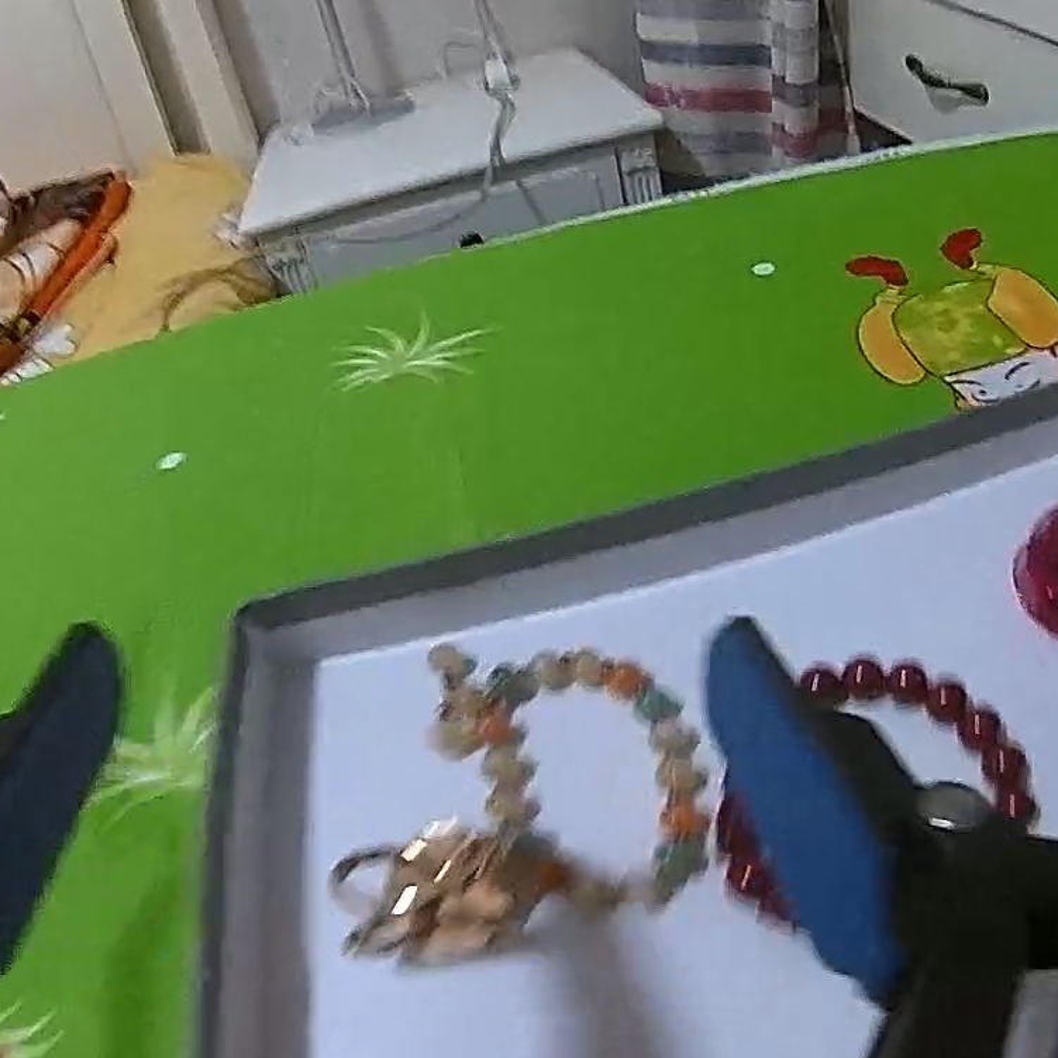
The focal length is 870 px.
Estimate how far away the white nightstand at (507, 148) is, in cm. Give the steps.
True span ~ 52.2 cm
Opposite edges: (241, 218), (654, 110)
Apparent span = sqrt((654 - 241)**2 + (218 - 110)**2) = 427 px
Depth = focal length * true span / apparent span = 870 * 52.2 / 427 = 106.4 cm
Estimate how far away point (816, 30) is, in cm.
79.1
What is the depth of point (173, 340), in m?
0.453
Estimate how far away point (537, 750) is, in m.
0.211
